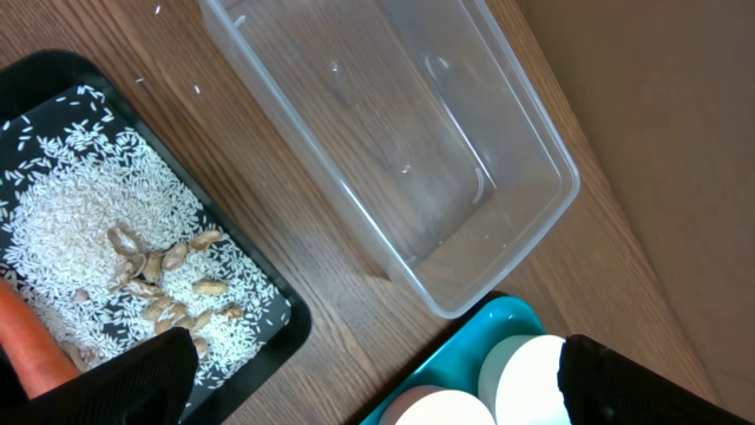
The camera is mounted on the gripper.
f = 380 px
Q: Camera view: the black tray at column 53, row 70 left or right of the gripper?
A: left
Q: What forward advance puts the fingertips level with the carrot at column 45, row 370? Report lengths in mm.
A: 108 millimeters
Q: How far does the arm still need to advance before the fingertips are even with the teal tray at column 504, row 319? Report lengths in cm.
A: 25.7 centimeters
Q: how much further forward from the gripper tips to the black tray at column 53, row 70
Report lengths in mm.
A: 205 millimeters
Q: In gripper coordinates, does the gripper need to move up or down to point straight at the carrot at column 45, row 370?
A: down
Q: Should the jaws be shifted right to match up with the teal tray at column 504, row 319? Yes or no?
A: yes
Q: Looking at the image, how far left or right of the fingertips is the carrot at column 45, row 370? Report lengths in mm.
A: left: 220 millimeters
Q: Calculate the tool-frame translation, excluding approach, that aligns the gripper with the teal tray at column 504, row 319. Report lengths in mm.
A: right: 138 millimeters, then down: 218 millimeters
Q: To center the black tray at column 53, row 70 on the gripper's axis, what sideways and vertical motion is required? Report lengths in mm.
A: left: 223 millimeters, then up: 46 millimeters
